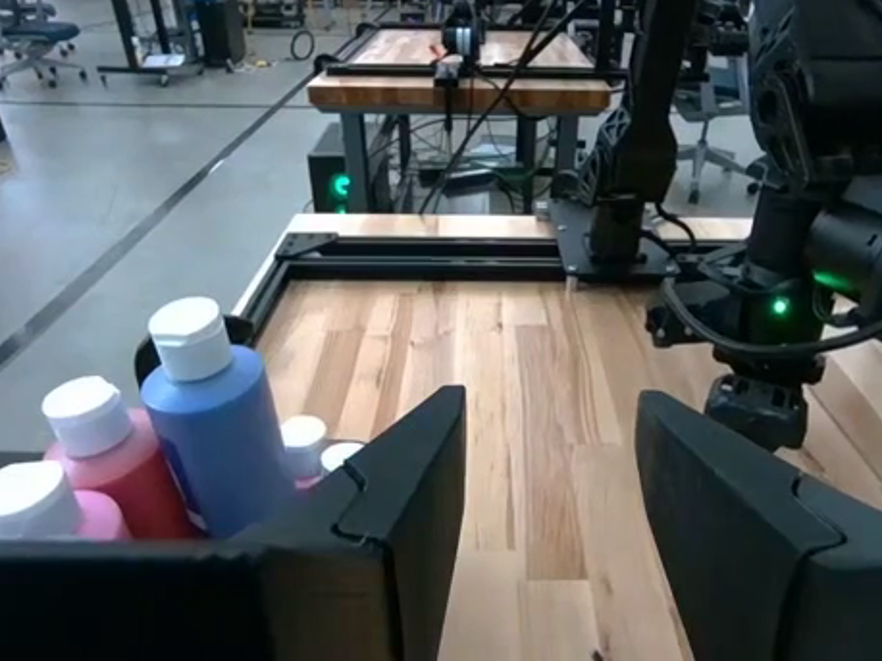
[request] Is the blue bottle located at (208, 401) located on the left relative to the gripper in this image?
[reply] Yes.
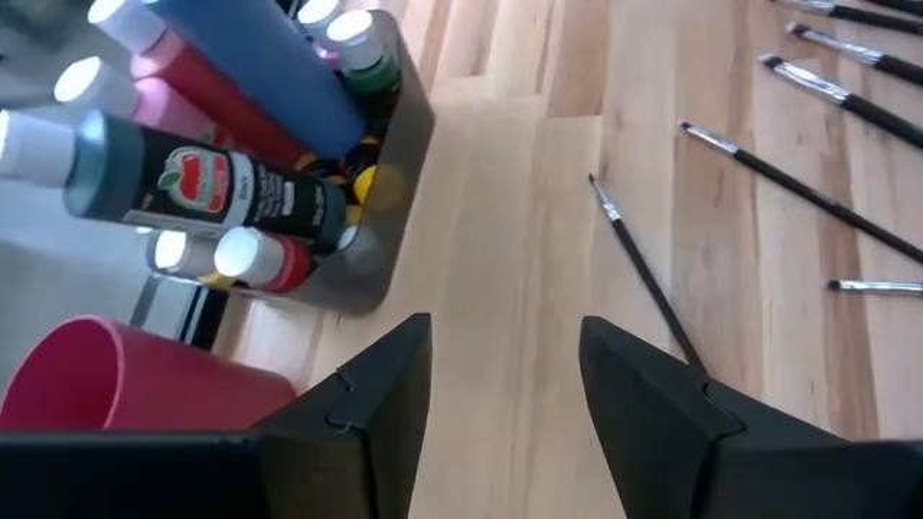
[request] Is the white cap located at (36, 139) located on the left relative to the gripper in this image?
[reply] Yes.
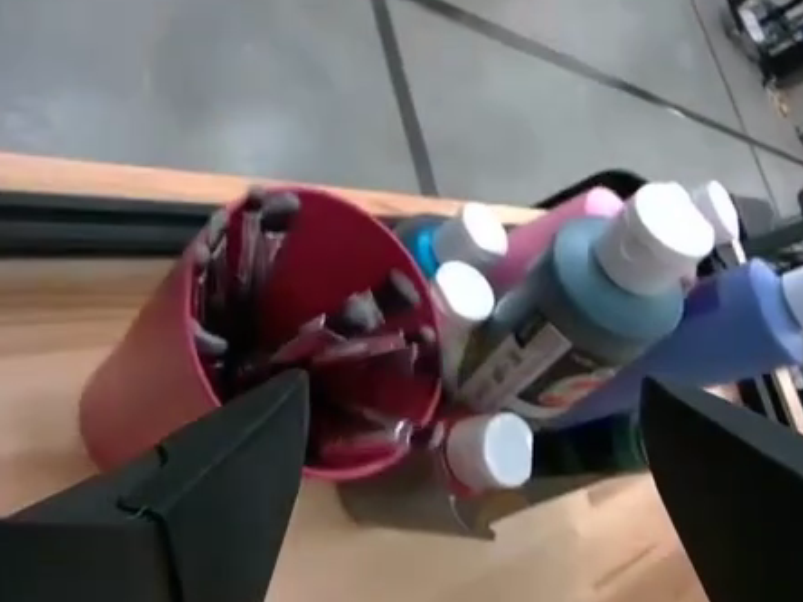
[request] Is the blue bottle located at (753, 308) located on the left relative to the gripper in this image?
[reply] No.
